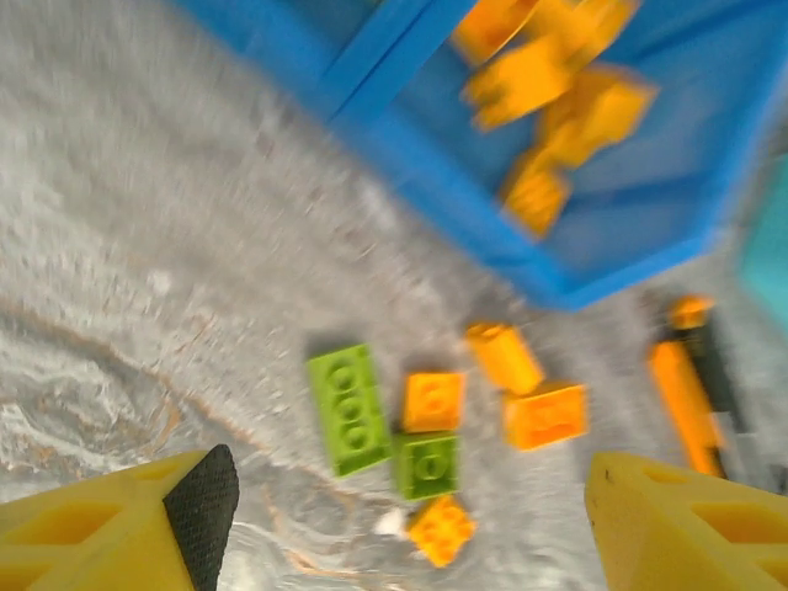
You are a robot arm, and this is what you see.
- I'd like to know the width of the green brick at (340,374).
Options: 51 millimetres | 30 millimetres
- 30 millimetres
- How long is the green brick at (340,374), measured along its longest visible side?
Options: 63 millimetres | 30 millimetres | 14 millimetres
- 63 millimetres
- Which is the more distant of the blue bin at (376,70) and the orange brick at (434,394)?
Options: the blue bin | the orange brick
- the orange brick
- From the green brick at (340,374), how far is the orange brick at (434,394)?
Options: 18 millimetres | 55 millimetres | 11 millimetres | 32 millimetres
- 55 millimetres
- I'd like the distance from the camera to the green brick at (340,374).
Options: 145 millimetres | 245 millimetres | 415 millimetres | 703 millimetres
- 245 millimetres
